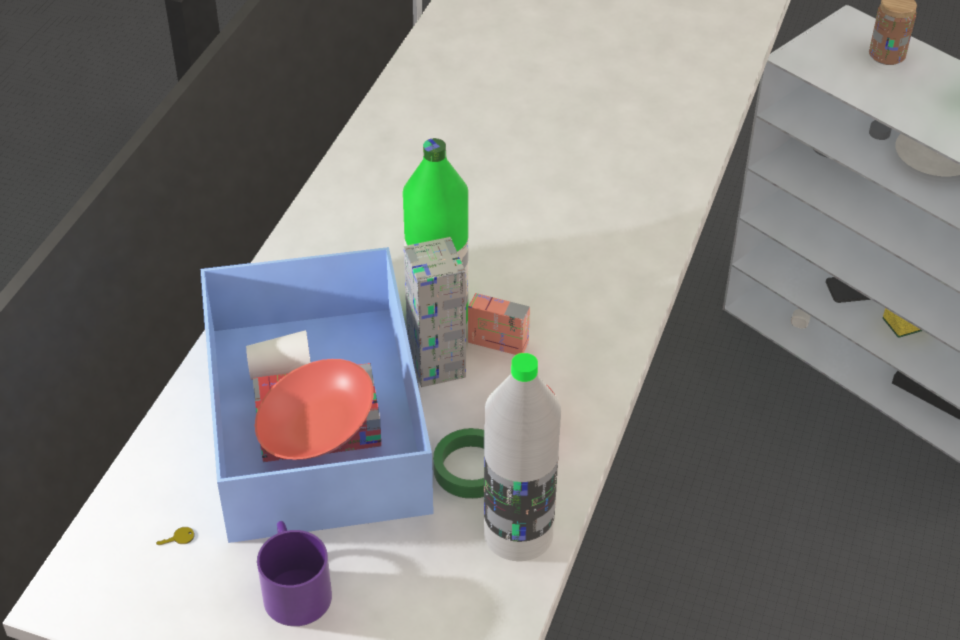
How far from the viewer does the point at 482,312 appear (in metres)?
2.101

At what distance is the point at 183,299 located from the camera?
8.233ft

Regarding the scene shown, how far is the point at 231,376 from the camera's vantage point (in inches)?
82.73

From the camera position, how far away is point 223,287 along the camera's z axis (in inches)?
83.02

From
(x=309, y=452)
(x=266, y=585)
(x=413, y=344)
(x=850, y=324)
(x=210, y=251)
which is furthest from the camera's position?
(x=850, y=324)

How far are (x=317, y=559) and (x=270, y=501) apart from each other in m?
0.093

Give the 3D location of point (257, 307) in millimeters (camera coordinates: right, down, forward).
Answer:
(-314, -18, 2147)

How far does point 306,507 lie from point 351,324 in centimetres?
37.1

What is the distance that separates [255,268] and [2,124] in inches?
83.27

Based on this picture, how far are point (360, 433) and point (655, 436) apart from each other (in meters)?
1.327

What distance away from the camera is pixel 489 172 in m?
2.423

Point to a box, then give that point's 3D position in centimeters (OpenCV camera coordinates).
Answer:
(436,311), at (-5.7, -1.1, 199.8)

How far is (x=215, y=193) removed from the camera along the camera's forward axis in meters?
2.527

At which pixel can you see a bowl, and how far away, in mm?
(314, 409), 1960 mm

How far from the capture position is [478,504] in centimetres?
194.8

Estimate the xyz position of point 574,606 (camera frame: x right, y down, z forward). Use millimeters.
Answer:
(180, 545, 2893)

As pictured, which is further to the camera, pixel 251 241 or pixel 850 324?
pixel 850 324

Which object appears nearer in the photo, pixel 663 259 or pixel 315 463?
pixel 315 463

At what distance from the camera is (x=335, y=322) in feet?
7.143
